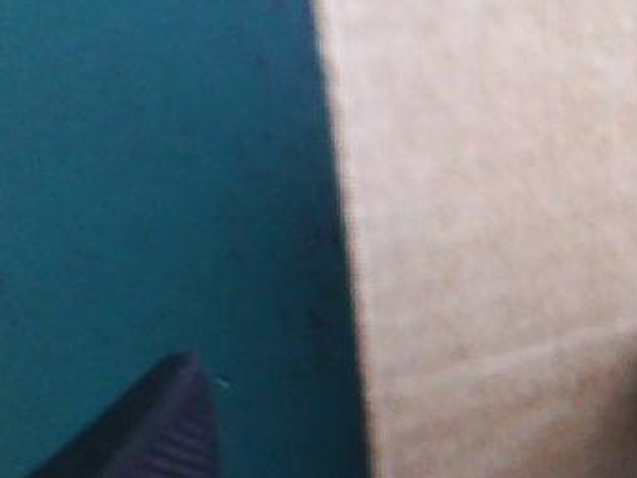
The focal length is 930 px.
the spot at column 473, row 108 distance to camera:
4.2 inches
the spot at column 602, row 461/the spot at column 318, row 384 closer to camera:
The spot at column 602, row 461
the spot at column 437, row 89 depth (from camera):
4.1 inches
distance from the spot at column 273, row 114 to the spot at column 473, row 108:
4.7 inches
depth offset the spot at column 256, row 187 relative to the spot at column 157, row 401:
4.7 inches
range the spot at column 256, row 187 to the spot at column 157, row 401:
4.8 inches
estimated depth of the spot at column 273, row 114:
8.7 inches
d(the spot at column 437, row 89, the spot at column 602, row 461):
2.2 inches
